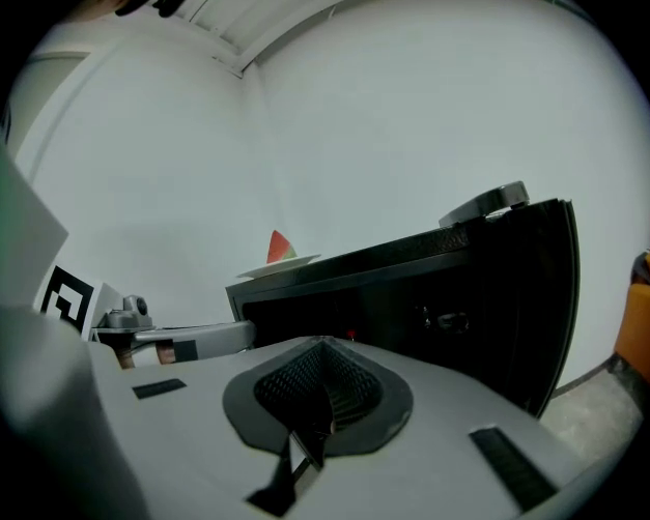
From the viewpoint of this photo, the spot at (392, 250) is 5.0 in away.
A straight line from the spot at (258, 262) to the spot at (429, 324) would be 26.1 in long.
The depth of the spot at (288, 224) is 26.0 in.
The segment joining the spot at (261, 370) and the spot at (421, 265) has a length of 5.1 in.
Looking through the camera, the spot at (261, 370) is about 2.5 in away.
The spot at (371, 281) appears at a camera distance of 5.4 in.
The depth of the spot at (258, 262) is 26.3 in.
